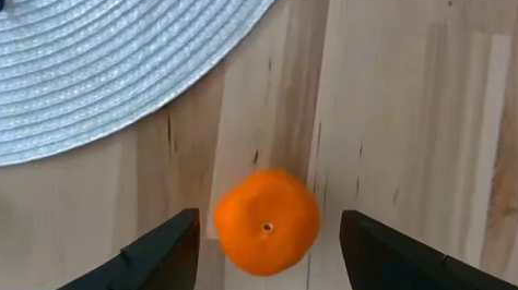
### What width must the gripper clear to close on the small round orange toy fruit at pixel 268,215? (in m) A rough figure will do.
Approximately 0.04 m

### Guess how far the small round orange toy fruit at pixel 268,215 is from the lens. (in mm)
Approximately 136 mm

